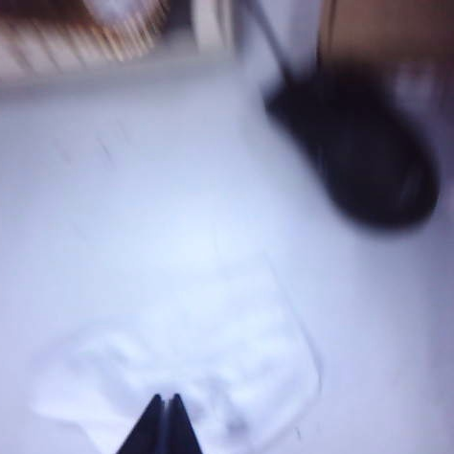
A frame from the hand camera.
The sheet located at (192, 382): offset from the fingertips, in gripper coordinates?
Left by 0.002 metres, down by 0.124 metres and forward by 0.105 metres

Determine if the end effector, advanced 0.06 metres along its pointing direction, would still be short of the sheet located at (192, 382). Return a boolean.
True

